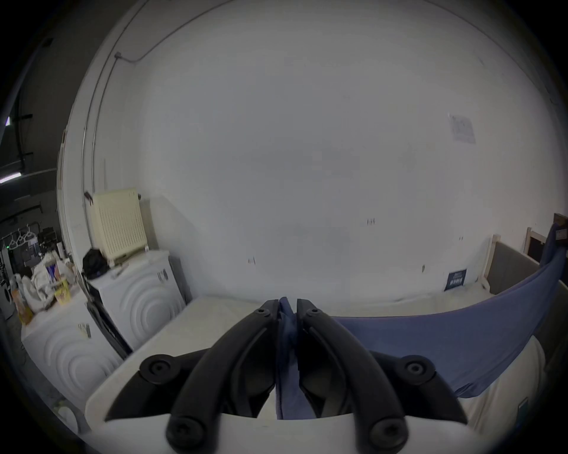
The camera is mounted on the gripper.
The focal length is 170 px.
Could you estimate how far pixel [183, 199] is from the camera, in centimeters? 100.5 centimeters
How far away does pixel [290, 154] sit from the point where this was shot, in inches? 30.1 inches
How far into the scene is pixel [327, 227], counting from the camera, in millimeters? 798 millimeters
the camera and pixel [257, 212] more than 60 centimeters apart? Yes
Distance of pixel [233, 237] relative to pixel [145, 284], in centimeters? 64.4 centimeters
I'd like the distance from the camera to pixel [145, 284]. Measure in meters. 0.761 meters
